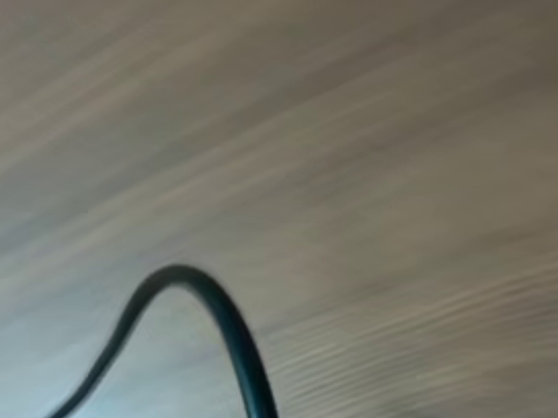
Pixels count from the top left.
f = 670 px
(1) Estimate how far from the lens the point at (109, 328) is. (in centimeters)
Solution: 32.5 centimeters
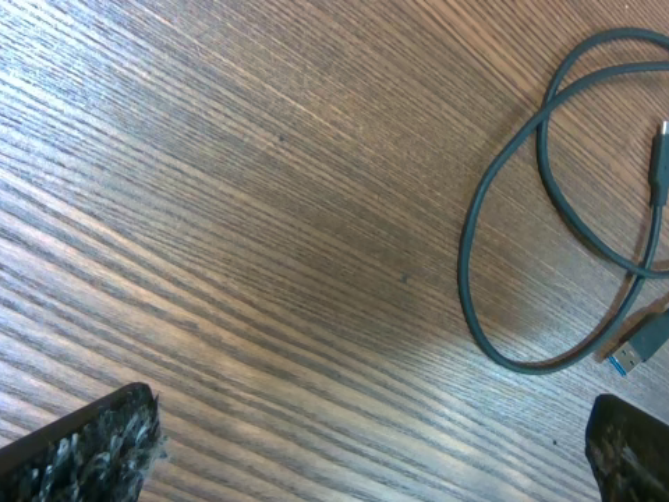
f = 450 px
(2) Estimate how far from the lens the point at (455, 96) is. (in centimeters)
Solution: 17.2 centimeters
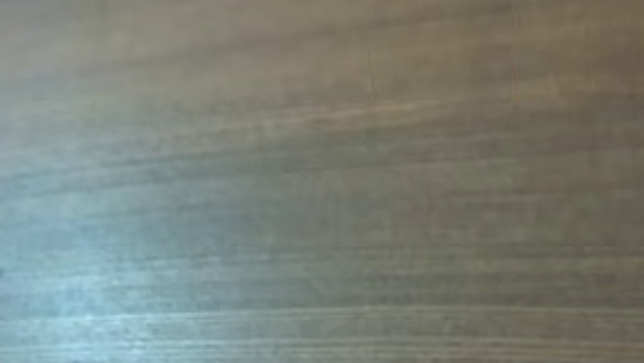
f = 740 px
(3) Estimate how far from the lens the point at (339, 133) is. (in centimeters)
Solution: 34.7 centimeters
